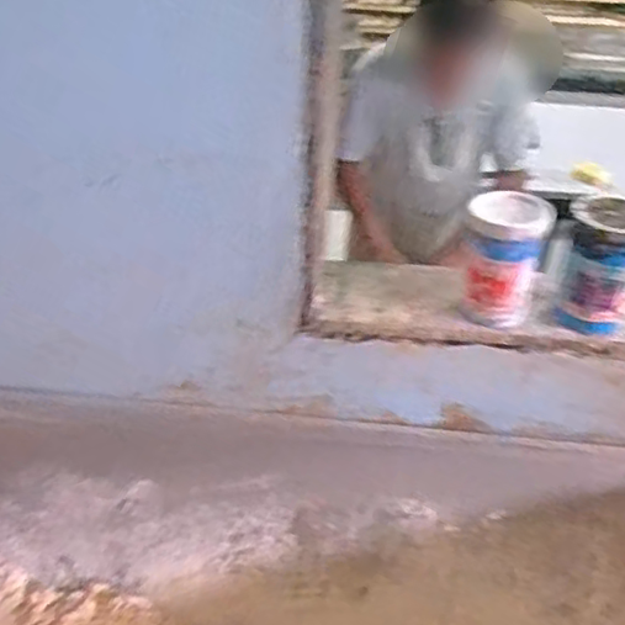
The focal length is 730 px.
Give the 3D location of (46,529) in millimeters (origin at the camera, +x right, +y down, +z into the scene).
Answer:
(-387, 315, 1048)

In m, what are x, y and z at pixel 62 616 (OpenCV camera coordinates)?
(-0.344, 0.418, 0.993)

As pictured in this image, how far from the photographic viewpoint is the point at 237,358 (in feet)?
3.166

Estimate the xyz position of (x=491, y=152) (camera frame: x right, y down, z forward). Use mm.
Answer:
(474, -427, 1964)

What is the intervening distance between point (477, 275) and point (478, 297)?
0.028 meters

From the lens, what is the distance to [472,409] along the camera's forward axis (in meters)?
0.958

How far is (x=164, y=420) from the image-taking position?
1.020m

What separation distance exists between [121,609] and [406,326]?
0.549 m

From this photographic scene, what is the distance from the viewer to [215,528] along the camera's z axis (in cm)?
99.4

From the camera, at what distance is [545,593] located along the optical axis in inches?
38.66

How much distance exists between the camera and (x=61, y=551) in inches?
41.66

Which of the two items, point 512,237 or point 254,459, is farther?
point 254,459

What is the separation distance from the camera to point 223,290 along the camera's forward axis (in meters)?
0.916

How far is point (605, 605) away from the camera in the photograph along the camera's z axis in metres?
0.977

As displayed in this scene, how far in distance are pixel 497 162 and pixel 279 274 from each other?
4.124ft

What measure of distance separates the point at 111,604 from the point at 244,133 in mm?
661

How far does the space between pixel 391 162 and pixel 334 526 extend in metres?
1.236

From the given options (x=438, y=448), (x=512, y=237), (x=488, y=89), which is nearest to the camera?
(x=512, y=237)

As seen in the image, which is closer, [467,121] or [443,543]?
[443,543]

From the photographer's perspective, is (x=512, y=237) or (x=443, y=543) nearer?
(x=512, y=237)

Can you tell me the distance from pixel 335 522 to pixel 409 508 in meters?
0.104

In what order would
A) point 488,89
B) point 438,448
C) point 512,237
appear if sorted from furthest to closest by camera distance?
point 488,89 > point 438,448 > point 512,237

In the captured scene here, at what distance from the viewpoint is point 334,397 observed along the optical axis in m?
0.972
